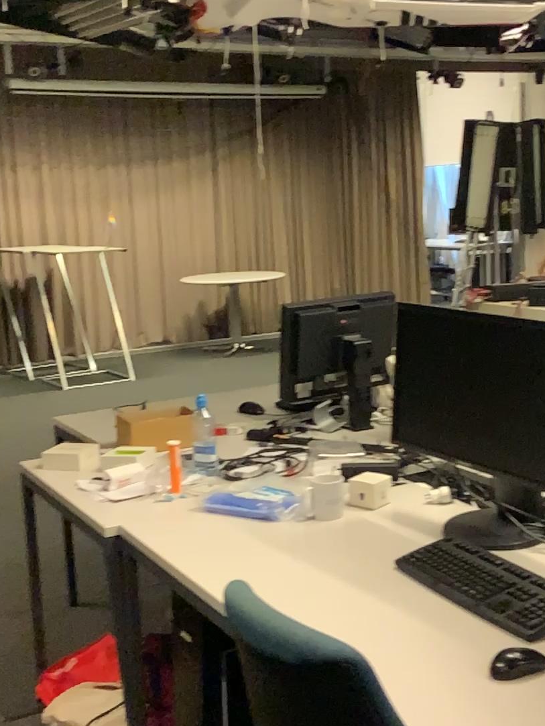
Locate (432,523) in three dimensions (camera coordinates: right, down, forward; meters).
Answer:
(0.38, 0.38, 2.53)

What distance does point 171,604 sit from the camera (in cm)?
259

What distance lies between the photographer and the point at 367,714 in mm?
1432

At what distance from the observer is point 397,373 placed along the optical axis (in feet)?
8.69

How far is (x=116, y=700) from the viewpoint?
121 inches

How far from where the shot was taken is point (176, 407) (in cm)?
364

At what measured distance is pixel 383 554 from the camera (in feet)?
7.80

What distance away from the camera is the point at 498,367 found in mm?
2354

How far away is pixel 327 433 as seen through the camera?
11.5 feet

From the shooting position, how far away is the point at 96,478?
121 inches

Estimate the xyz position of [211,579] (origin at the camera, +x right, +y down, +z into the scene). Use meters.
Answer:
(-0.13, 0.47, 2.36)
